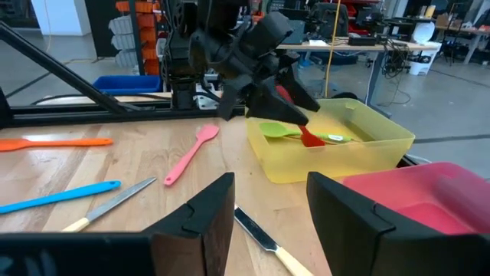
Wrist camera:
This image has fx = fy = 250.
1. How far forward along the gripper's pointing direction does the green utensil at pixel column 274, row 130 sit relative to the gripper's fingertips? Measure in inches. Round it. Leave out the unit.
15
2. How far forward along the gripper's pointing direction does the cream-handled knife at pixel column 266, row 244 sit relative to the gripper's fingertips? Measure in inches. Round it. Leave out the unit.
5
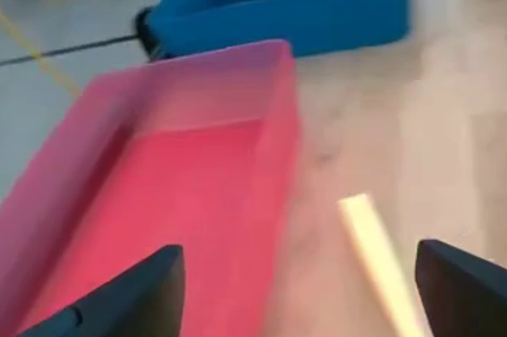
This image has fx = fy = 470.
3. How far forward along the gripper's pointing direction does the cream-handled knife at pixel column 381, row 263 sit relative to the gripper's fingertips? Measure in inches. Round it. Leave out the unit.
5
